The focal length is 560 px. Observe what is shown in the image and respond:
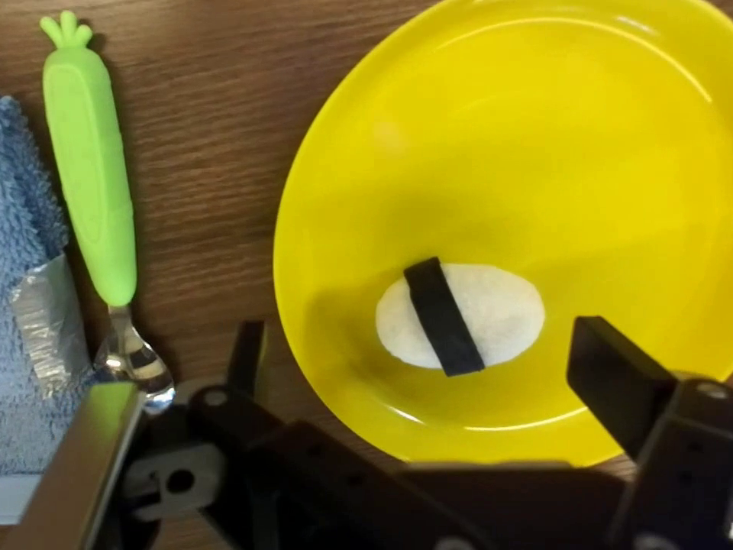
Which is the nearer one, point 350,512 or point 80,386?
point 350,512

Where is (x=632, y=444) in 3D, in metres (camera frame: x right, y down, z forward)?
(0.062, 0.039, 0.135)

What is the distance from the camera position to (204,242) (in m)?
0.214

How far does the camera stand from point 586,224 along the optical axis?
0.223 meters

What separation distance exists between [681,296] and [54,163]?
0.243 meters

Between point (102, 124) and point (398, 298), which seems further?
point (398, 298)

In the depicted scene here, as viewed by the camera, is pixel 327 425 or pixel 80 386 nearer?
pixel 80 386

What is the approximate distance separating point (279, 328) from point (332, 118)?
0.286 ft

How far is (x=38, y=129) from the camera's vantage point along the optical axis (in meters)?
0.190

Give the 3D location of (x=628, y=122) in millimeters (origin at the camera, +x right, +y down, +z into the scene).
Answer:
(94, -55, 209)

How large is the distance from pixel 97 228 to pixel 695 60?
0.209 meters

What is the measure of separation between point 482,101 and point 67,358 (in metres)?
0.177

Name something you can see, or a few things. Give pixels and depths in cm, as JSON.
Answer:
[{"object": "yellow plate", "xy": [562, 153], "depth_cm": 21.2}, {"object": "green-handled spoon", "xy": [92, 176], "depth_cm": 18.3}]

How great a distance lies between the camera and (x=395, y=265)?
221 mm

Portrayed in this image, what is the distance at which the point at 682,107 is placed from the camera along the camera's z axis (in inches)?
8.11

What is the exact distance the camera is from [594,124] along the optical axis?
0.209 metres

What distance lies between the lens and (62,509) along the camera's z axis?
0.258ft

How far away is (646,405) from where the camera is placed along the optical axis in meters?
0.128
